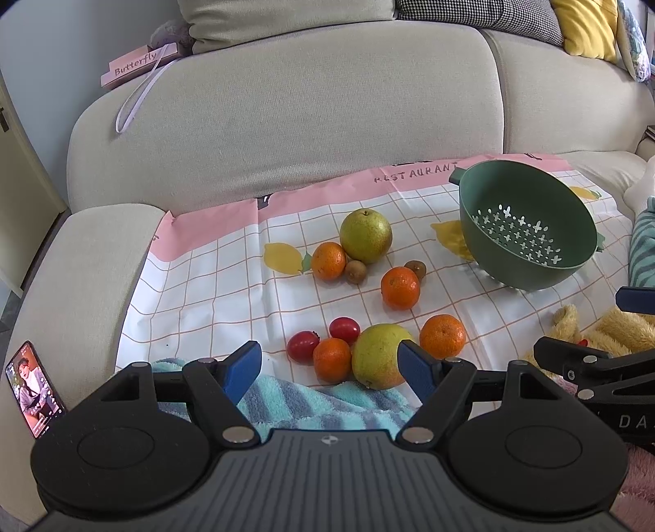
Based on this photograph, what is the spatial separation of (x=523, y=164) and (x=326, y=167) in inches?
13.41

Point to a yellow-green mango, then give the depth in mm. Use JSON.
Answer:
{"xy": [379, 357], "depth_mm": 252}

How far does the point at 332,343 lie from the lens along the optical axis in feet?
0.939

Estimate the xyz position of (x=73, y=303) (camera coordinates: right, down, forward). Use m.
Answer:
(-0.382, 0.044, 0.336)

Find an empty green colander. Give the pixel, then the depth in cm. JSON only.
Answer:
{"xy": [527, 228], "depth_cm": 38.2}

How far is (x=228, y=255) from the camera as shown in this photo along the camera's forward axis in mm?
426

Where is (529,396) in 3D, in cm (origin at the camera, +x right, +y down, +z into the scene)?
(6.3, 3.9, 7.6)

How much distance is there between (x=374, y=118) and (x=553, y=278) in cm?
40.7

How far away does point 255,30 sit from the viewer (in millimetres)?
417

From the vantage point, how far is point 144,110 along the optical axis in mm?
431

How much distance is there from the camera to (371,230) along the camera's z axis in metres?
0.337

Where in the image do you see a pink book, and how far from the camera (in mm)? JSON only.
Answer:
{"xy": [136, 66], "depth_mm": 423}

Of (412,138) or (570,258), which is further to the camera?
(412,138)

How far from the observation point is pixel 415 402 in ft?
0.894

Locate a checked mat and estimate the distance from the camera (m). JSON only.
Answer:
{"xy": [212, 294], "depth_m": 0.384}

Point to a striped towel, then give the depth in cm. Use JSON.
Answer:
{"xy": [308, 402], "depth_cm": 21.1}

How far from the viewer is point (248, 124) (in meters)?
0.478

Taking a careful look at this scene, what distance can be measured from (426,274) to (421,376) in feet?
0.865

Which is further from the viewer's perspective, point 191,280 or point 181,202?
point 181,202

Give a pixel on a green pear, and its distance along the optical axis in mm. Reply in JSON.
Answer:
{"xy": [366, 235], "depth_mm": 340}

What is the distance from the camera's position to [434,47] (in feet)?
1.485

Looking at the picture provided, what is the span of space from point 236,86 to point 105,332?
44.7cm

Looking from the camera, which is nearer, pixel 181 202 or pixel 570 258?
pixel 570 258
